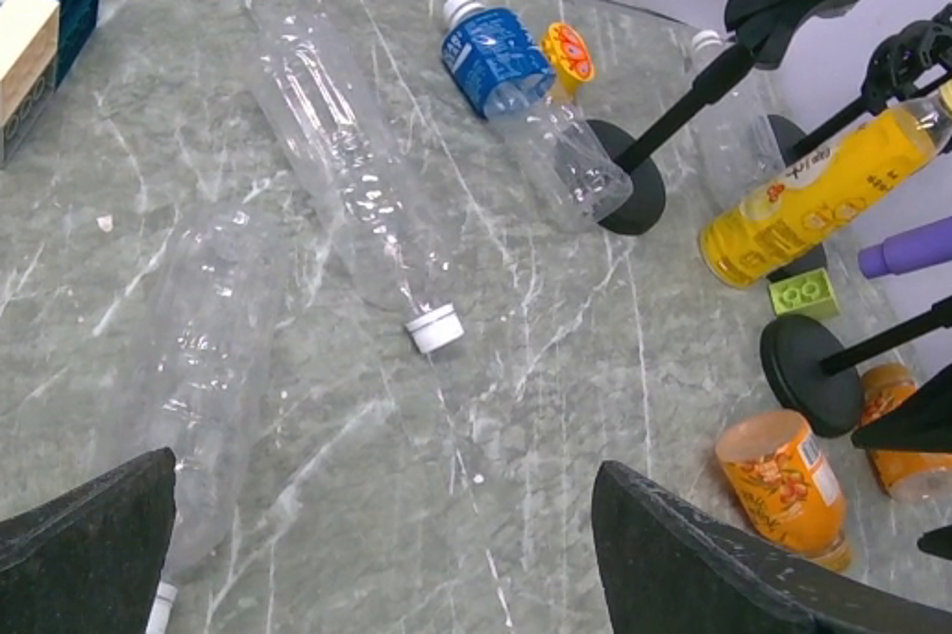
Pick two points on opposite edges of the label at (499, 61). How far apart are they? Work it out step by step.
Physical size ≈ 6.4 cm
Endpoints: (461, 88), (531, 39)
Size in the image = √((531 − 461)² + (88 − 39)²) = 85 px
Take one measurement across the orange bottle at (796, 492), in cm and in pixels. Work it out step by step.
Physical size ≈ 6.1 cm
Endpoints: (749, 518), (832, 474)
Size in the image = √((832 − 749)² + (518 − 474)²) = 94 px
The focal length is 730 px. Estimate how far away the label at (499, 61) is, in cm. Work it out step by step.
Distance = focal length × physical size / size in the image = 730 × 6.4 / 85 = 55.0 cm
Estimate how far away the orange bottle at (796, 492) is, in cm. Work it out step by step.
Distance = focal length × physical size / size in the image = 730 × 6.1 / 94 = 47.4 cm
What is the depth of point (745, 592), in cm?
8.2
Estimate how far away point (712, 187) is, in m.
0.687
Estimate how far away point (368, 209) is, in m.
0.467
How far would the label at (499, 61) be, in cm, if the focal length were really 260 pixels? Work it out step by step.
Distance = focal length × physical size / size in the image = 260 × 6.4 / 85 = 19.6 cm
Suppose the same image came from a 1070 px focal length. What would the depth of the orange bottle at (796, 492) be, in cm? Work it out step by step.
Distance = focal length × physical size / size in the image = 1070 × 6.1 / 94 = 69.4 cm
